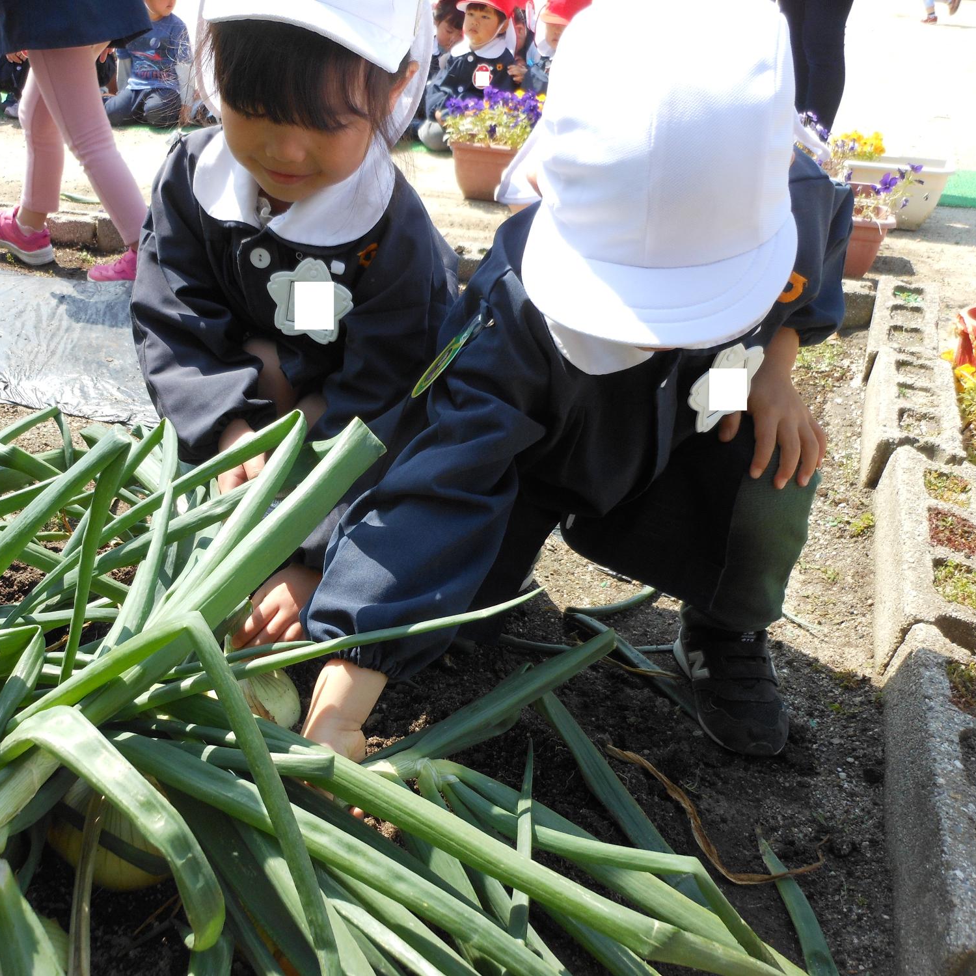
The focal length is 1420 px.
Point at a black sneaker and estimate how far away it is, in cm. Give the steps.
Pixel: (734, 688)
Edge pixels: (700, 627), (772, 755)
Apparent size = sqrt((772 - 700)^2 + (755 - 627)^2) = 147 px
Real size: about 14.5 cm
Distance from the camera = focal length * real size / apparent size = 1420 * 14.5 / 147 = 140.1 cm
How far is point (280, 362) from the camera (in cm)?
156.1
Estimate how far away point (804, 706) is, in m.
1.455
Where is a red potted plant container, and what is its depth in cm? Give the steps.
Pixel: (488, 136)
Edge pixels: (460, 194), (513, 92)
Apparent size = sqrt((513 - 460)^2 + (194 - 92)^2) = 115 px
Real size: about 24.0 cm
Distance from the camera = focal length * real size / apparent size = 1420 * 24.0 / 115 = 296.3 cm
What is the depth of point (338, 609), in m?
1.220
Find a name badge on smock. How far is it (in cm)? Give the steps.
Pixel: (308, 300)
Edge pixels: (280, 271), (338, 333)
Apparent size = sqrt((338 - 280)^2 + (333 - 271)^2) = 85 px
Real size: about 8.9 cm
Distance from the camera = focal length * real size / apparent size = 1420 * 8.9 / 85 = 148.7 cm
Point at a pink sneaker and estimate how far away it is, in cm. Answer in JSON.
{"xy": [12, 234], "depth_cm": 231.6}
